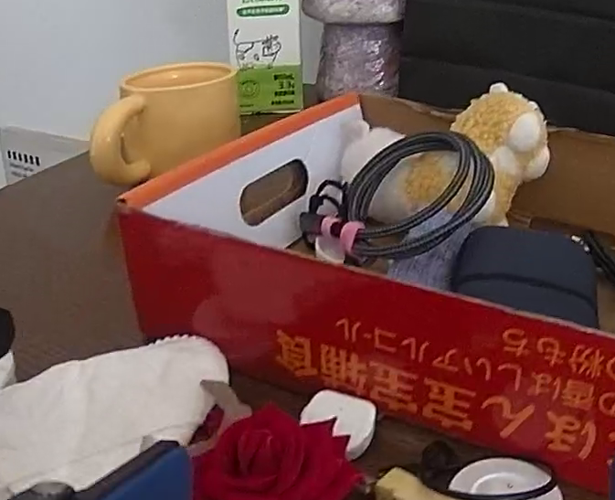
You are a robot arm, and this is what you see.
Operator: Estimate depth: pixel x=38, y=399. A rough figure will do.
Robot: 10 in
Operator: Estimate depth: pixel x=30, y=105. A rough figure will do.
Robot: 48 in
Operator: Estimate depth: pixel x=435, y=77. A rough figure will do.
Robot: 25 in
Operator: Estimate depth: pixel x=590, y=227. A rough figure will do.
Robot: 16 in
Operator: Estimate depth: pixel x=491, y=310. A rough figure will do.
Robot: 8 in
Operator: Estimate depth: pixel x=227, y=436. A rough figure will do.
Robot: 8 in
